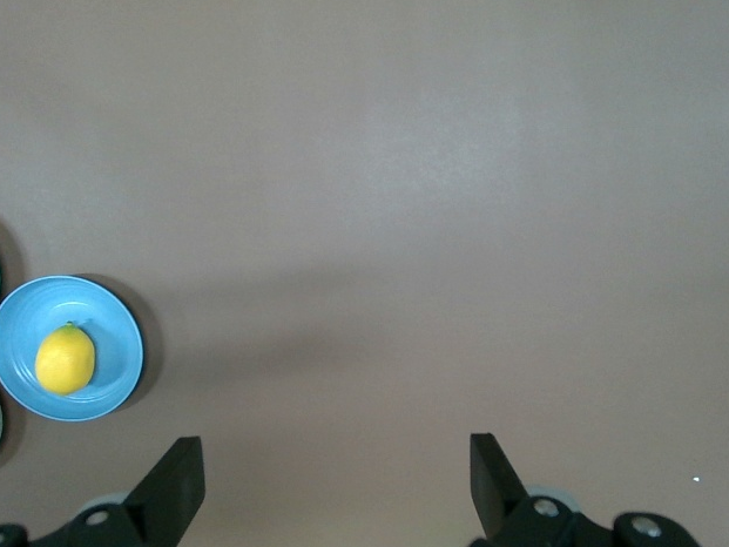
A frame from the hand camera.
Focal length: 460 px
[request] Tell me the distance between the camera and the point at [306, 161].
1) 58.5 cm
2) 105.3 cm
3) 189.5 cm
4) 32.5 cm
[reply] 1
[request] Tell me the distance between the camera and the point at [667, 34].
1) 79.4 cm
2) 40.0 cm
3) 28.4 cm
4) 56.4 cm
[reply] 4
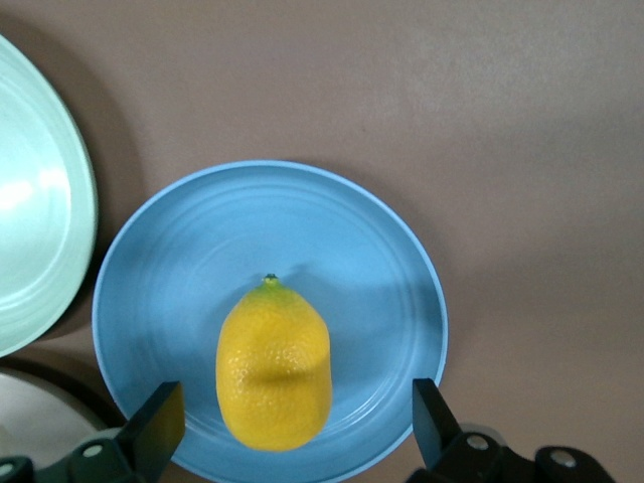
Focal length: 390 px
[request] Tell me the distance between the camera and the point at [404, 379].
1) 22.5 cm
2) 10.5 cm
[reply] 1
[request] Tell me the distance between the camera and the point at [387, 267].
1) 21.5 cm
2) 10.4 cm
[reply] 1
